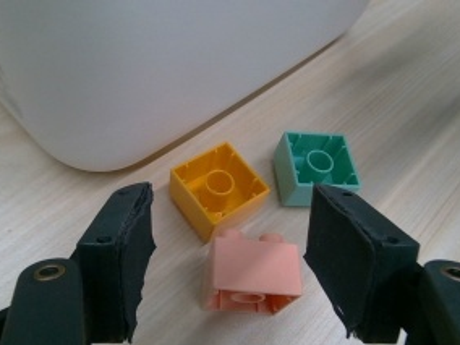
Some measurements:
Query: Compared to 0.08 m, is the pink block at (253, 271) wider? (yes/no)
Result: No
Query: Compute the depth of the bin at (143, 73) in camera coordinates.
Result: 0.124 m
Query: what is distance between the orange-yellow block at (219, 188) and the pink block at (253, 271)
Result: 0.046 m
